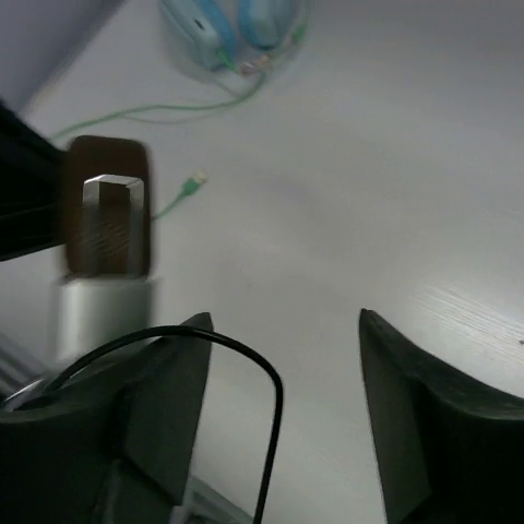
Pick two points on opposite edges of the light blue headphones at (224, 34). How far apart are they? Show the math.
Actual size ≈ 13.9 cm
Endpoints: (175, 34), (286, 34)
Size in the image = 286 - 175 = 111 px
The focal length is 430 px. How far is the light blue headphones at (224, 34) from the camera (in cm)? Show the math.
Distance = focal length × actual size / size in the image = 430 × 13.9 / 111 = 53.8 cm
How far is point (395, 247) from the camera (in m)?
0.458
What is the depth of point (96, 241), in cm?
14.0
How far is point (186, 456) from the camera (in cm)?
11.5
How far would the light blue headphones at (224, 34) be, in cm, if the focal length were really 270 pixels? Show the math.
Distance = focal length × actual size / size in the image = 270 × 13.9 / 111 = 33.8 cm
